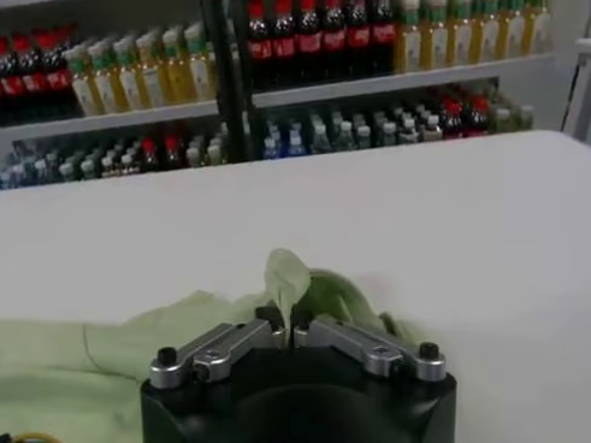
Q1. Compute the depth of the green shirt located at 30,362 in camera coordinates. (in cm) Leave out the unit.
A1. 26.7

Q2. What's the camera depth reading for the point at 112,287? (in cm) Leave out the unit.
A2. 34.0

Q3. Give the depth of the point at 58,264 relative to the camera. (in cm) Leave out the unit.
A3. 37.8

Q4. Which of the point at 537,219 and the point at 170,136 is the camera farther from?
A4. point at 170,136

